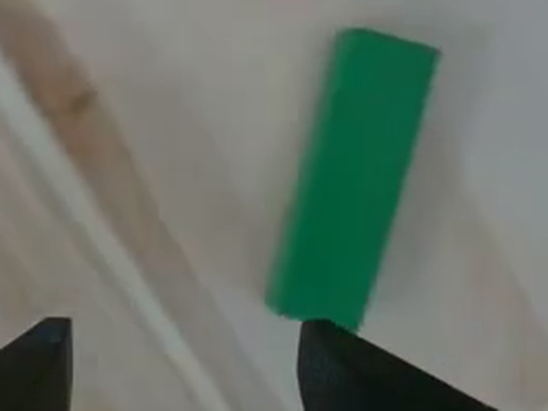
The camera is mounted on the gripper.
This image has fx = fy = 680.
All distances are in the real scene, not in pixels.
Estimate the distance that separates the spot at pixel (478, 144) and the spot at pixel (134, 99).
9.6 centimetres
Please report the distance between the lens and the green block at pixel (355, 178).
18.2 centimetres
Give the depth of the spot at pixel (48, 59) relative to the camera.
17.3 centimetres
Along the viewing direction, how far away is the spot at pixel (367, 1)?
19.0 centimetres
